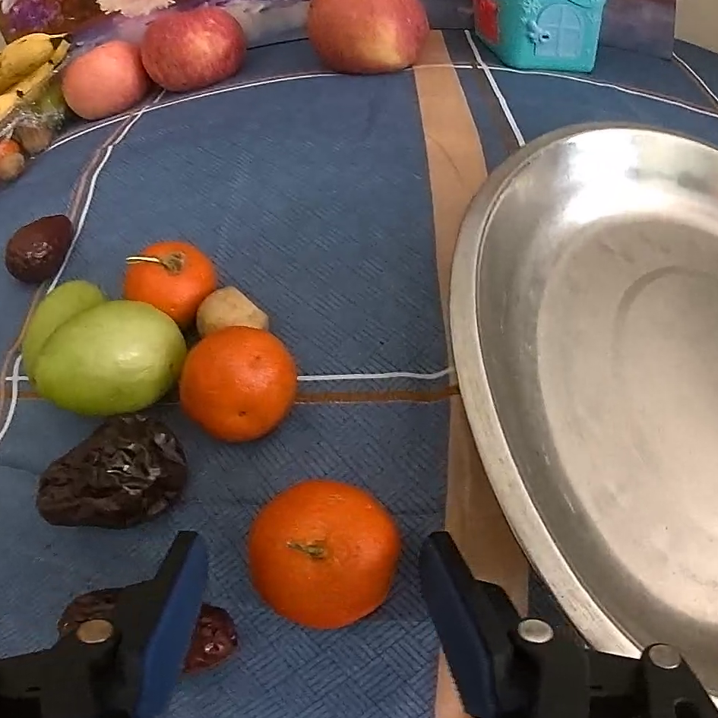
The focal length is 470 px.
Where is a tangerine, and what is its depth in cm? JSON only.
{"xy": [321, 542], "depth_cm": 10.4}
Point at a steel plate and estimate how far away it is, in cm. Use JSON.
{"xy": [684, 381], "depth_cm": 12.4}
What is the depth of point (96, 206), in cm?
22.3
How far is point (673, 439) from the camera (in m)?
0.12
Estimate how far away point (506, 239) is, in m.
0.13
